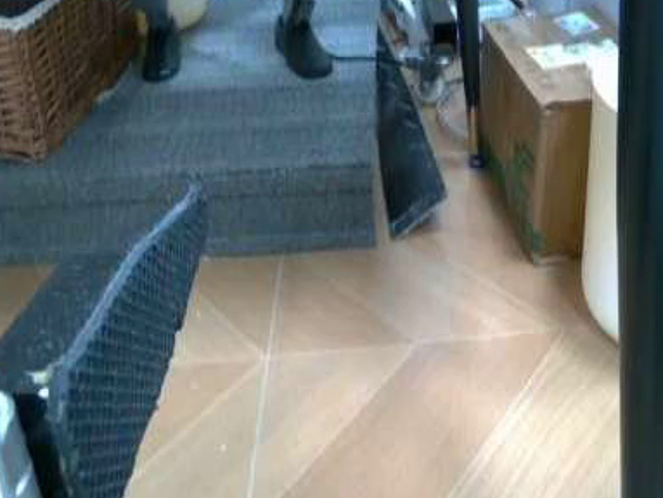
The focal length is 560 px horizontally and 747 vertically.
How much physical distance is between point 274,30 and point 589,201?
84.4cm

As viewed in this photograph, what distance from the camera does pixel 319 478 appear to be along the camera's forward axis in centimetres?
65.3

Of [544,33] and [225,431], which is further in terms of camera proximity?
[544,33]

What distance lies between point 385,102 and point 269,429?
577 millimetres

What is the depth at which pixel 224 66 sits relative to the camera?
118.6 cm

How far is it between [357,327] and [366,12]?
2.479ft

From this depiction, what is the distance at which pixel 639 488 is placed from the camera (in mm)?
304

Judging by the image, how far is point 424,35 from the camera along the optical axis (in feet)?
4.414

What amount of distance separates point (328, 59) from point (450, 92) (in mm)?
297

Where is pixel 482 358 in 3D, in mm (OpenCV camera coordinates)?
(202, 109, 737)

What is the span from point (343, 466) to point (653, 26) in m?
0.529

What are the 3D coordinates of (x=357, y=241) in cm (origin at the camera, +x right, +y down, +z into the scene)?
(4.5, -1.1, 91.4)

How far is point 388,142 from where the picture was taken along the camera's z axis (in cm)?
105.1

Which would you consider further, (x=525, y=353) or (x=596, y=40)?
(x=596, y=40)

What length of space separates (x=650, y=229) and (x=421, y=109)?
102.8cm

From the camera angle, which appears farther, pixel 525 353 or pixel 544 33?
pixel 544 33

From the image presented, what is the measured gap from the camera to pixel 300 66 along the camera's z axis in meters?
1.124

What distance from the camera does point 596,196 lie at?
66.0cm

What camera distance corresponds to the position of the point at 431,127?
3.860 feet

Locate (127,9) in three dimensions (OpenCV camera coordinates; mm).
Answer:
(-428, -382, 1207)

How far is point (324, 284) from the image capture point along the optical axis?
0.867 m
